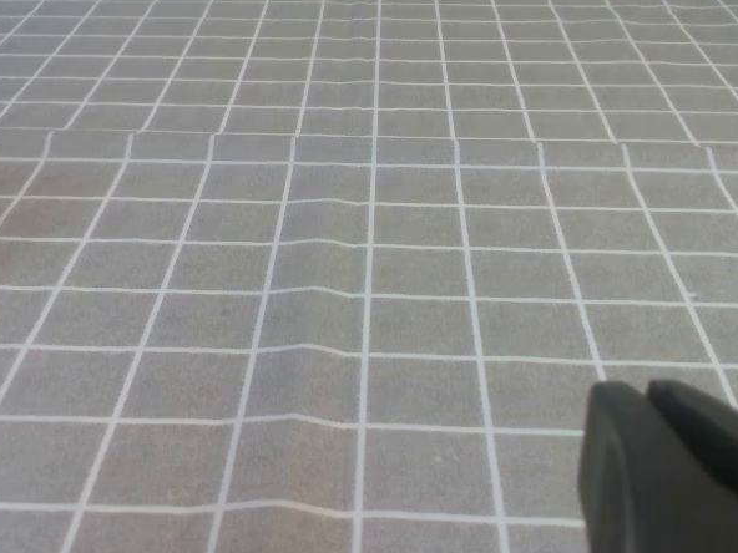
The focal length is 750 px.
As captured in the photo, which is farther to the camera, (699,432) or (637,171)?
(637,171)

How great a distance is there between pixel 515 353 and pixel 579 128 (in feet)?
0.734

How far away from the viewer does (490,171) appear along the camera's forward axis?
0.457m

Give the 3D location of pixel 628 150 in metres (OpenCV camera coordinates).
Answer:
(0.162, -0.079, 0.482)

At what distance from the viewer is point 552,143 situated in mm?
485

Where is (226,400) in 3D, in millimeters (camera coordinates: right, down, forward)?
(-59, 51, 309)

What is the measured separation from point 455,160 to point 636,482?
394mm

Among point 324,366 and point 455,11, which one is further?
point 455,11

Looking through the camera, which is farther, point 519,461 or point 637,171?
point 637,171

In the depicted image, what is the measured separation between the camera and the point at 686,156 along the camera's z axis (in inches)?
18.74

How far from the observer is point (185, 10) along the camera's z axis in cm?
67.0

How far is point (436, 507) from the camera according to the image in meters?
0.273

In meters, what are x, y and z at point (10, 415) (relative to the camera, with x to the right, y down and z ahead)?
(-0.143, 0.056, 0.301)

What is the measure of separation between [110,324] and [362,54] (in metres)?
0.341

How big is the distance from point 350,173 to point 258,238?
0.083 m

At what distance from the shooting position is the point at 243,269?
37.8 cm

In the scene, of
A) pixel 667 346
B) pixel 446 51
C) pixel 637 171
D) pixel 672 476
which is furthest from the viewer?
pixel 446 51

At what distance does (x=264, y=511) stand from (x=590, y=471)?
176mm

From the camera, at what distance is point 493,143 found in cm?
48.6

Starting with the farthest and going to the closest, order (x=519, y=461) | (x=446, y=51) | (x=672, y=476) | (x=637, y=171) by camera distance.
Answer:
(x=446, y=51), (x=637, y=171), (x=519, y=461), (x=672, y=476)

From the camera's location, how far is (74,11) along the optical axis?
2.184ft

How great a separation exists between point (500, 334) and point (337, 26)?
39.2 centimetres

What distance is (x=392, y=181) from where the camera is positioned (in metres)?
0.448
